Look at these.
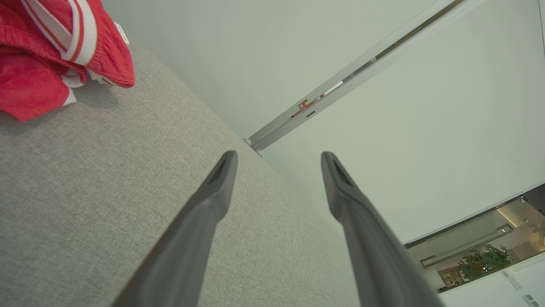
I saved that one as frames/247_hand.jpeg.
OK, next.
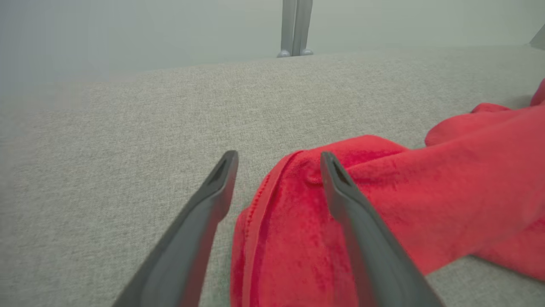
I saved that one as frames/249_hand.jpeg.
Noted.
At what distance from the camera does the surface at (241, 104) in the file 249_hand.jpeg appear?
0.206 m.
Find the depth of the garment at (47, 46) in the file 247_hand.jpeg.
0.158 m.
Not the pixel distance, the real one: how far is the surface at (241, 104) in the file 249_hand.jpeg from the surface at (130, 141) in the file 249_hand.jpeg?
0.102 m.
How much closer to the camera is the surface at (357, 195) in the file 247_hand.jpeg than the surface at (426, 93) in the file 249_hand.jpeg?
0.149 m.
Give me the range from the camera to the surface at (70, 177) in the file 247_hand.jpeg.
0.163 m.
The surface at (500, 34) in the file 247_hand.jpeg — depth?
0.585 m.
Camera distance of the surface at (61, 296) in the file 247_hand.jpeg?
0.126 m.
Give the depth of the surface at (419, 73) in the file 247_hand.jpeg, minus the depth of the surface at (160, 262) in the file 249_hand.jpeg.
0.608 m.
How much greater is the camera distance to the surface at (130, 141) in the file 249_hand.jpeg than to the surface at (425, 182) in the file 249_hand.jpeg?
0.066 m.
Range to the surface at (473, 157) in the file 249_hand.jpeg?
0.100 m.
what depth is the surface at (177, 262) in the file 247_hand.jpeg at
0.056 m.
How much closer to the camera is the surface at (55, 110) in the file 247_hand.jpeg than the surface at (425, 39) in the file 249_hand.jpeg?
0.467 m.
